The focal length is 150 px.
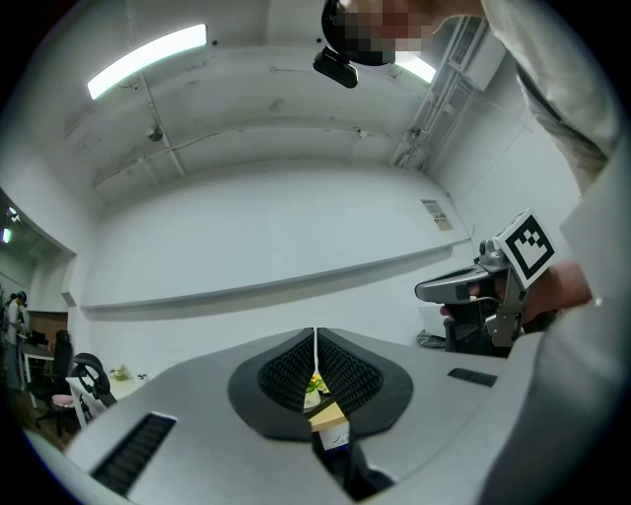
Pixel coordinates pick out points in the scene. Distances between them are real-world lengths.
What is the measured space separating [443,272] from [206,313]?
257.2 cm

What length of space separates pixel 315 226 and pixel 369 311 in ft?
2.977

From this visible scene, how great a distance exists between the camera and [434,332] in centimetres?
90.3

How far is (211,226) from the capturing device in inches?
47.62

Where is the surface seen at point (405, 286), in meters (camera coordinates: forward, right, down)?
(1.390, 0.904, 0.327)

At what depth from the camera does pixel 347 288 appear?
4.256 feet

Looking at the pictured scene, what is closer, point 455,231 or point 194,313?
point 194,313

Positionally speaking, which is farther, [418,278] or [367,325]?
[418,278]

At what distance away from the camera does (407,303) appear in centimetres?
131.4

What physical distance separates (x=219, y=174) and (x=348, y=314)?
7.132 ft

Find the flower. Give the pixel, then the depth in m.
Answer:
(315, 383), 0.591 m

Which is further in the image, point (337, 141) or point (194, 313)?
point (337, 141)

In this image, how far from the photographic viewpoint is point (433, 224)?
1.687 meters

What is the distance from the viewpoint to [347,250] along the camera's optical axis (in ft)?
4.251

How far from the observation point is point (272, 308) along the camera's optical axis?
113.3 centimetres

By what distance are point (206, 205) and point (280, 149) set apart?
3.827 ft

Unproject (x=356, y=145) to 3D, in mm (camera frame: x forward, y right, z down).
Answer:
(1723, 522, -1491)

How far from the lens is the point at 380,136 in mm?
1670
